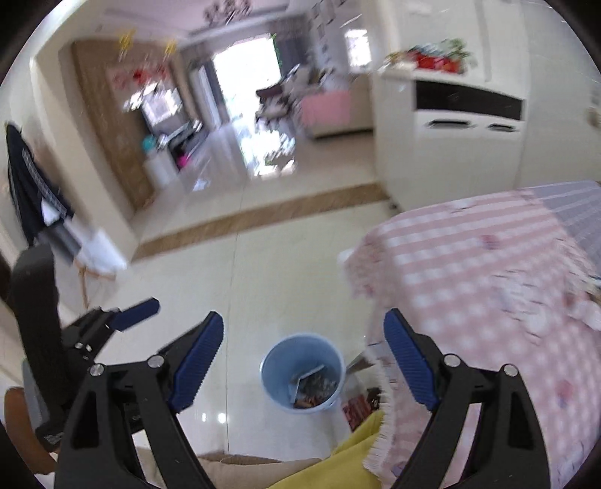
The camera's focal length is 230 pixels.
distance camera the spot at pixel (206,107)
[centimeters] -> 411.8 cm
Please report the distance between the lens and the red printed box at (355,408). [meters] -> 0.643 m
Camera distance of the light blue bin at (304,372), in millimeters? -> 710 mm
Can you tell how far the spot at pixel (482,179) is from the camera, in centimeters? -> 96.9 cm
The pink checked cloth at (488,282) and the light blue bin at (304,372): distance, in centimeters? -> 68.9 cm
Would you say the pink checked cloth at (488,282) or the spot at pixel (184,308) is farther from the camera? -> the spot at pixel (184,308)
